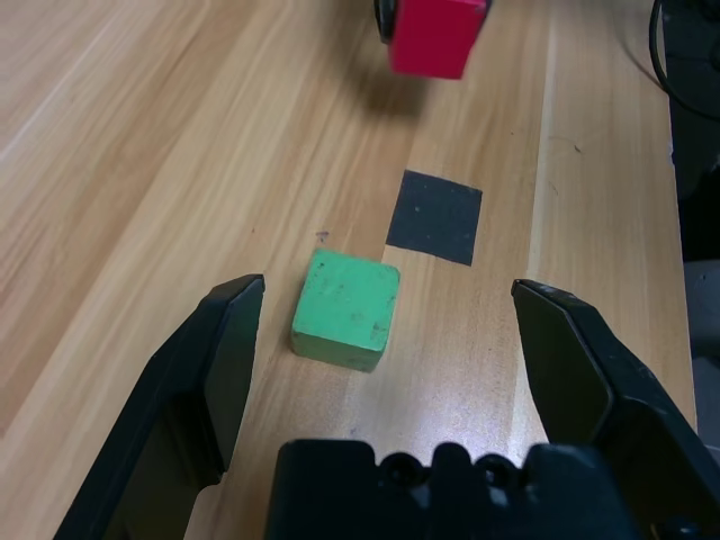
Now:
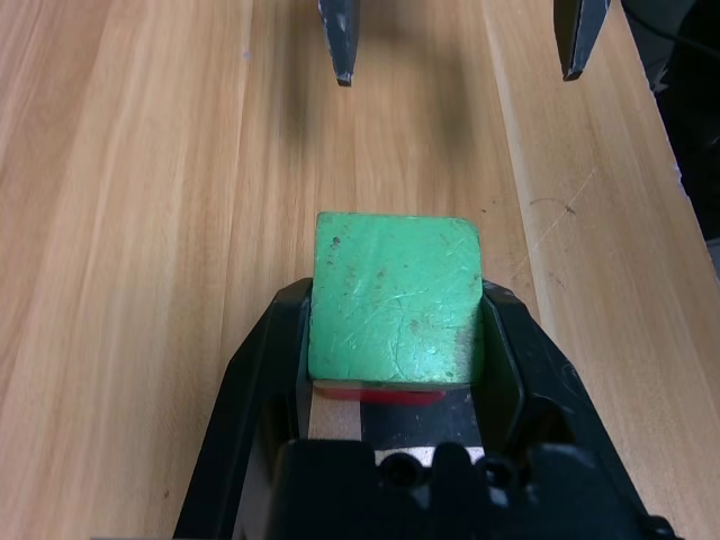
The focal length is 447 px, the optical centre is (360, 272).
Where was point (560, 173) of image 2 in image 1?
[577, 126]
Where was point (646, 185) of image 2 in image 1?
[643, 150]
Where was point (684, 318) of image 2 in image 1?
[643, 237]
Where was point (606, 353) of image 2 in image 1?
[576, 239]
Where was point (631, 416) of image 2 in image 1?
[582, 279]
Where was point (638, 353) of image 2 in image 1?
[600, 246]
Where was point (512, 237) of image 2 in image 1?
[528, 154]
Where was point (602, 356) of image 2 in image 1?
[572, 239]
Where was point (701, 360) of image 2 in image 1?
[647, 264]
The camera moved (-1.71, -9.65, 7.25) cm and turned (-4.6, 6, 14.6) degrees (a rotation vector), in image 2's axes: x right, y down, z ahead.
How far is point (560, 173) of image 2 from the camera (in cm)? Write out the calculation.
In image 1: (577, 126)
Lens distortion: small
Without the rotation = (577, 126) rotated by (4.6, -6, -14.6) degrees = (481, 48)
Disparity in y = 48 - 173 = -125 px
Pixels from centre = 48 - 272 = -224 px
Depth = (focal length × move down - pixels from centre × move ahead) / disparity = (447 × (-9.65) - (-224) × 7.25) / (-125) = (-4313.55 - (-1624)) / (-125) = -2689.55 / (-125) = 21.5 cm
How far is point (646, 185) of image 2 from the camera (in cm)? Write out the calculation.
In image 1: (643, 150)
Lens distortion: small
Without the rotation = (643, 150) rotated by (4.6, -6, -14.6) degrees = (547, 58)
Disparity in y = 58 - 185 = -127 px
Pixels from centre = 58 - 272 = -214 px
Depth = (focal length × move down - pixels from centre × move ahead) / disparity = (447 × (-9.65) - (-214) × 7.25) / (-127) = (-4313.55 - (-1551.5)) / (-127) = -2762.05 / (-127) = 21.7 cm
